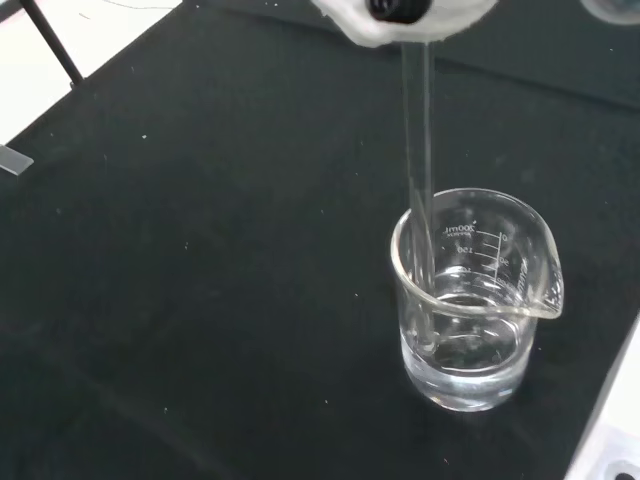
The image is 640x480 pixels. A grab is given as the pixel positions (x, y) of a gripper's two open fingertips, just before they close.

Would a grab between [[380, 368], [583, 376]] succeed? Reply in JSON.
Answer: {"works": false, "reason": "slips"}

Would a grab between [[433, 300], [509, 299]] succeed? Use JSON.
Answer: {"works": false, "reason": "too_narrow"}

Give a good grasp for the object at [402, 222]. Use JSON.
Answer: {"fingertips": [[372, 275], [578, 296]]}

